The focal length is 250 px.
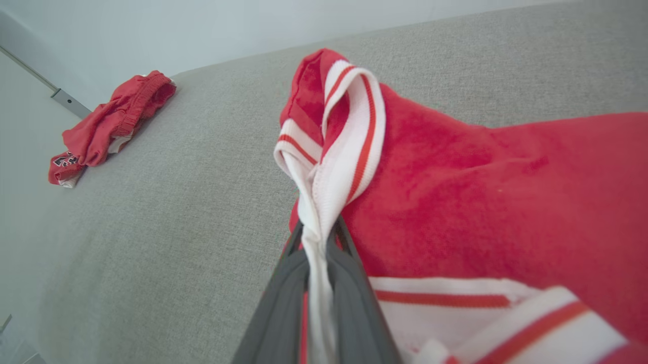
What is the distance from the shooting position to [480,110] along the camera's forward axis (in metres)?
0.151

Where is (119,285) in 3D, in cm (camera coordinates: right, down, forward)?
(-18.3, 7.6, 21.8)

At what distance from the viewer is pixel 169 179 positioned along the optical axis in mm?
255

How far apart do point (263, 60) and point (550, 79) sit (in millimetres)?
297

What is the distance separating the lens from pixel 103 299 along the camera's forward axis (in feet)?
0.727

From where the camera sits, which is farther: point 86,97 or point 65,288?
point 86,97

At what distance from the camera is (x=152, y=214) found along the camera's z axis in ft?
0.781

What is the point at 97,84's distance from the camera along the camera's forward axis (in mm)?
885

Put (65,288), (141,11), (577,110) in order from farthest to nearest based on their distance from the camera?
1. (141,11)
2. (65,288)
3. (577,110)

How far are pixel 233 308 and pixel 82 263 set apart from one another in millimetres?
231

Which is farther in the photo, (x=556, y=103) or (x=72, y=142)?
(x=72, y=142)

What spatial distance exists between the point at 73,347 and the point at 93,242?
4.25 inches

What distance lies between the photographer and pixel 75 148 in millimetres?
340

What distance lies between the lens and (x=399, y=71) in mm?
199

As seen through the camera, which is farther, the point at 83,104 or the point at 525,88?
the point at 83,104

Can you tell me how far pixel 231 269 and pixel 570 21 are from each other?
296 millimetres

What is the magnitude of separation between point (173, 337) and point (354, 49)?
11.47 inches

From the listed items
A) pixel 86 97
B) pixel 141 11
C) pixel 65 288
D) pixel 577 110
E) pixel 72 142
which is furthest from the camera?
pixel 86 97

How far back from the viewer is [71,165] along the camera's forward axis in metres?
0.371

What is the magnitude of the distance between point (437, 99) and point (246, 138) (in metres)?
0.163

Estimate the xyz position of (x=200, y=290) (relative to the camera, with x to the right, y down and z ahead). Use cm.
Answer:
(-8.7, 6.3, 17.5)

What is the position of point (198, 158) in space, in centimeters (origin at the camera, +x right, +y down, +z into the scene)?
(-12.6, -4.3, 25.0)

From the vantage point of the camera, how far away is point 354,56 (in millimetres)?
237
